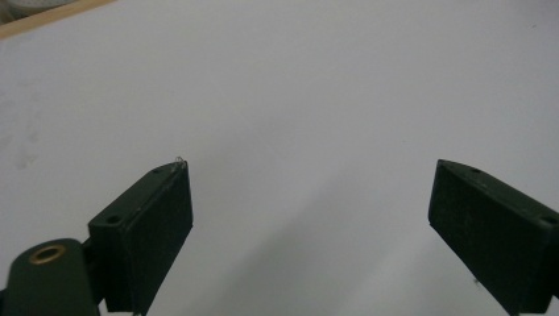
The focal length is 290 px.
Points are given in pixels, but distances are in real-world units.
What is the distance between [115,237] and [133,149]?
14.8 cm

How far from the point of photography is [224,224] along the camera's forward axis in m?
0.158

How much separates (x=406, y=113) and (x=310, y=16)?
149 mm

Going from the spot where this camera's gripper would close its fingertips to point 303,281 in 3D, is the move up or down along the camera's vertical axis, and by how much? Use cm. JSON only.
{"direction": "down", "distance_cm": 5.2}

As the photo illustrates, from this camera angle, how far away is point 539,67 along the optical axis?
22.4cm

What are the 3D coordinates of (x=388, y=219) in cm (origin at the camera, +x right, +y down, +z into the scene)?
(5.9, 3.3, 15.6)

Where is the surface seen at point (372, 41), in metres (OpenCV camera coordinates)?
(0.083, -0.104, 0.254)

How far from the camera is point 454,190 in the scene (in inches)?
3.42

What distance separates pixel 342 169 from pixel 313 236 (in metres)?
0.047

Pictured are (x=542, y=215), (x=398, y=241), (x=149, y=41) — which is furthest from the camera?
(x=149, y=41)

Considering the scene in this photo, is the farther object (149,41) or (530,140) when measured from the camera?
(149,41)

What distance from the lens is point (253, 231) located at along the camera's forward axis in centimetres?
15.5

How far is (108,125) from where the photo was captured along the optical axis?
0.676ft

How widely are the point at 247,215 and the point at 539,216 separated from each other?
0.409ft

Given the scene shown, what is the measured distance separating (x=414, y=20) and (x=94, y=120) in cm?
29.3

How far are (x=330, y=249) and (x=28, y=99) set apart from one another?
0.258 metres

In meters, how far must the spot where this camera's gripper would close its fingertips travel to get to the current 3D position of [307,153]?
0.072

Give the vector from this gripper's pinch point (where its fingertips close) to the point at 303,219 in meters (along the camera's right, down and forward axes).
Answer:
(0.004, 0.026, 0.044)

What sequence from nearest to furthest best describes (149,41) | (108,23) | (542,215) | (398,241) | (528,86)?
(542,215), (398,241), (528,86), (149,41), (108,23)

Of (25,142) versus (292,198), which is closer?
(292,198)

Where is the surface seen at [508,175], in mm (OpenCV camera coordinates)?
(136, 11, 168)

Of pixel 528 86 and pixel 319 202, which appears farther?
pixel 528 86

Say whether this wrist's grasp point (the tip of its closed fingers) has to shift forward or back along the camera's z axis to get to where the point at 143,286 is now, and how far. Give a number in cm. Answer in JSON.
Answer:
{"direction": "back", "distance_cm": 4.6}

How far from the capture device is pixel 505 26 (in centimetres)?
26.0

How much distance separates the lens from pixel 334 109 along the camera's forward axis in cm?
20.6

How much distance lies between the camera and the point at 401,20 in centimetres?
27.4

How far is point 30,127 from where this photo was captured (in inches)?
8.20
